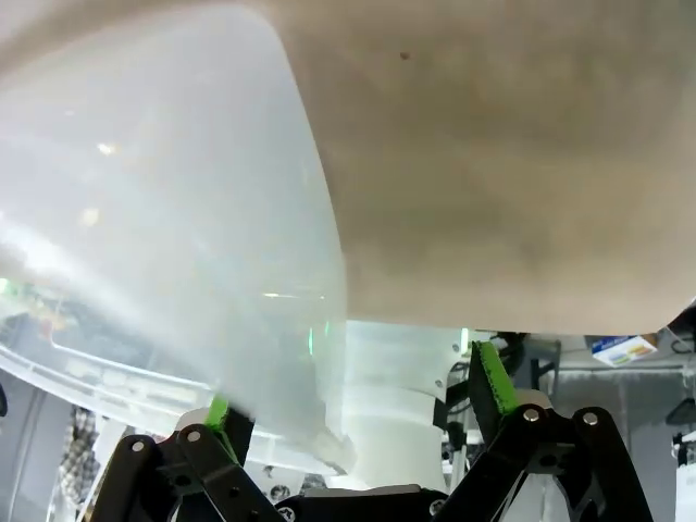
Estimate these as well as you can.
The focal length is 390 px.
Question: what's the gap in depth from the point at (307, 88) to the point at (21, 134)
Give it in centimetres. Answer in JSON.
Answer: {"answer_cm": 2.8}

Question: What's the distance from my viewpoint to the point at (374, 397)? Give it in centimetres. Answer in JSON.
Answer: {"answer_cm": 32.7}

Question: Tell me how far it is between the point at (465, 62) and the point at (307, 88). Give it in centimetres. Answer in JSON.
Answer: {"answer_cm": 5.3}

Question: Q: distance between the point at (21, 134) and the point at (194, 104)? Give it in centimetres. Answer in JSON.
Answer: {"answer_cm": 12.1}

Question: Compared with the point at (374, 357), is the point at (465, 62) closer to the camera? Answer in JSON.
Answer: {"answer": true}

